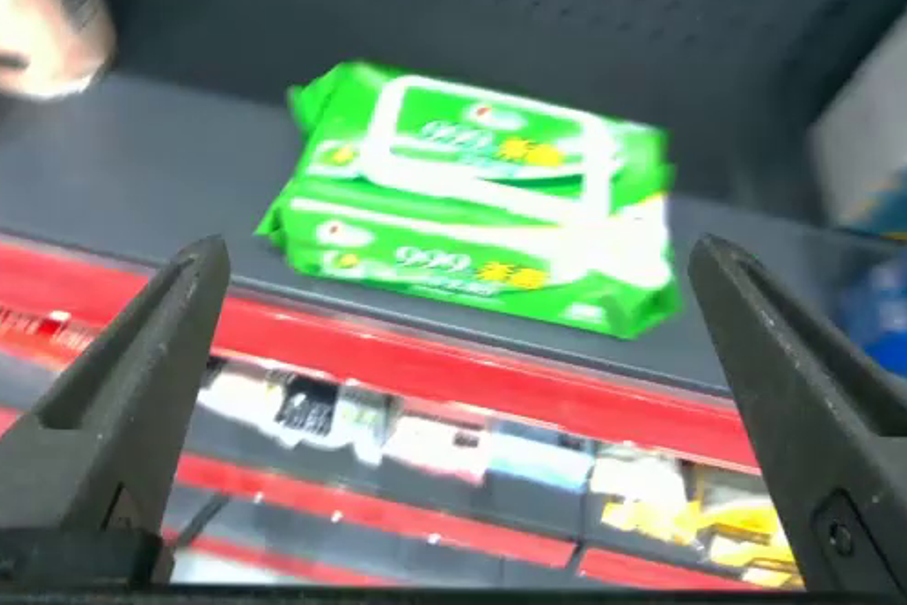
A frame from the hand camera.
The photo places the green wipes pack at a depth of 10.8 inches.
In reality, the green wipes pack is 4.3 inches wide.
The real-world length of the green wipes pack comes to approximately 6.9 inches.
